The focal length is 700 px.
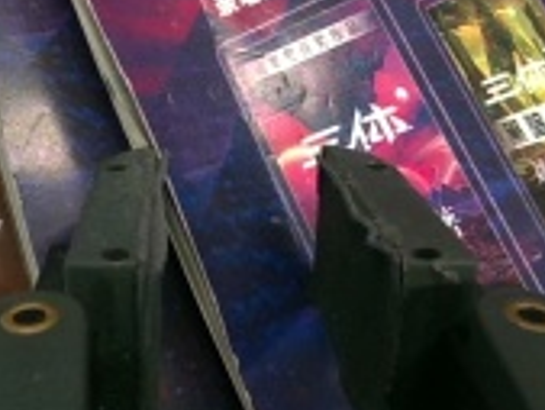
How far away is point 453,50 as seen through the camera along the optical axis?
0.441 feet

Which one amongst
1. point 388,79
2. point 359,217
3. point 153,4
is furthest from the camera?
point 388,79

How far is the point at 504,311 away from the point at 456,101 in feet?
0.214

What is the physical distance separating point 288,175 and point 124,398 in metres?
0.044

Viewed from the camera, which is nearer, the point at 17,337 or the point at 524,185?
the point at 17,337

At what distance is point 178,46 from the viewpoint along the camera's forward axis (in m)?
0.102

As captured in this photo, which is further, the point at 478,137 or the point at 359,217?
the point at 478,137

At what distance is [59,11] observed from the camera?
99mm

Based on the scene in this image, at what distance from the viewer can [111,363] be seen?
2.82 inches

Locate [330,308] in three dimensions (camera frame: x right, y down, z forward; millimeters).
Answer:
(7, 13, 94)

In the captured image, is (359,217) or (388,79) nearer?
(359,217)

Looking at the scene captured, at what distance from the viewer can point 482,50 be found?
0.138m

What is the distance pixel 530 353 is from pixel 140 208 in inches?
1.67

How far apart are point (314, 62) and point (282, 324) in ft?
0.146

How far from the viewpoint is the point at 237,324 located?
9.5cm

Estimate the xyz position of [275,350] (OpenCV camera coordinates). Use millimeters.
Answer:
(0, 19, 97)

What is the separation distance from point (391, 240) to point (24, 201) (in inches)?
2.17

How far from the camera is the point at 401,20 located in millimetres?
132

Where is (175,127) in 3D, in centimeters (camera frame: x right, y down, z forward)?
(-1.4, -1.1, 9.8)

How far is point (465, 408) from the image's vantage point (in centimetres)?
7.4

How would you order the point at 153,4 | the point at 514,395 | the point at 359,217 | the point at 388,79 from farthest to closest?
the point at 388,79 > the point at 153,4 > the point at 359,217 > the point at 514,395

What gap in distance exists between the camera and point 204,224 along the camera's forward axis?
96 millimetres

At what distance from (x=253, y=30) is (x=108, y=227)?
5.0 centimetres
